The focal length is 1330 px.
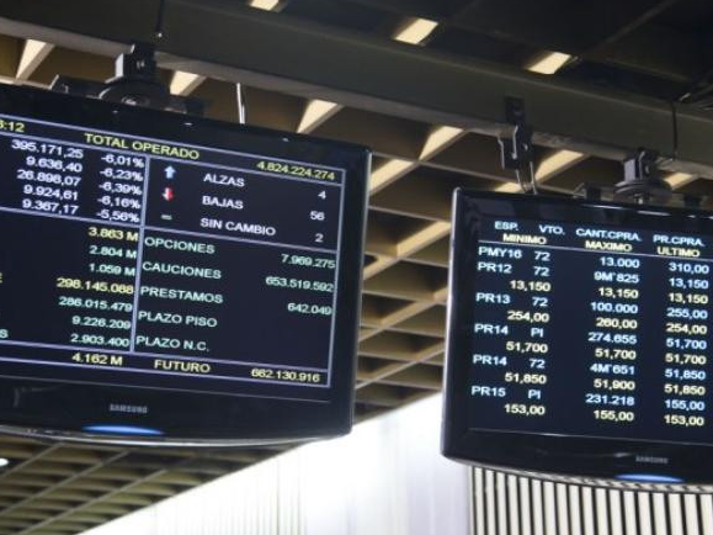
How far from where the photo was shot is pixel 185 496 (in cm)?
937

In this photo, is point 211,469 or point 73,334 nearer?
point 73,334

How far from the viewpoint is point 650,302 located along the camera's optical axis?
286 cm

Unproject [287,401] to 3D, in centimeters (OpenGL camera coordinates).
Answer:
(-13, -26, -258)

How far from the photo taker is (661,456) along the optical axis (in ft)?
9.09

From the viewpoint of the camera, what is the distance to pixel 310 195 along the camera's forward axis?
2683 millimetres

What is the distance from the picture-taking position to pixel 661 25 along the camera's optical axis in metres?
3.69

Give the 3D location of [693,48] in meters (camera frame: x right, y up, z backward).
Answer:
(0.94, 0.61, -3.74)

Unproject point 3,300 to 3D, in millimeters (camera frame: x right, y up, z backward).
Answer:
(-644, -59, -2426)

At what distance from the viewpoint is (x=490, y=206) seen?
2.82 m

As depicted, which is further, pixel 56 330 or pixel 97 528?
pixel 97 528

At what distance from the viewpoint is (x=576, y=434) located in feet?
9.02

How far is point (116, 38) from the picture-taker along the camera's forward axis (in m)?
2.74

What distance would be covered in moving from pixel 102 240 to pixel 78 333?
7.2 inches

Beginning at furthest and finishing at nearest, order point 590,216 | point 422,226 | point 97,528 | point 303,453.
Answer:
point 97,528 > point 303,453 > point 422,226 > point 590,216

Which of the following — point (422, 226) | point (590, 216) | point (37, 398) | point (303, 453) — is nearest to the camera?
point (37, 398)

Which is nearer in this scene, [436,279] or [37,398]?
[37,398]

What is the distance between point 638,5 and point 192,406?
1.67 meters

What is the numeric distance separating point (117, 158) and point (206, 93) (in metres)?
1.54

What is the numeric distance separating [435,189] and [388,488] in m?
2.89

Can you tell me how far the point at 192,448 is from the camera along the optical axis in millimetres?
2581

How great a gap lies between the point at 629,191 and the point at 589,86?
1.03ft

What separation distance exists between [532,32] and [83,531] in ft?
27.1
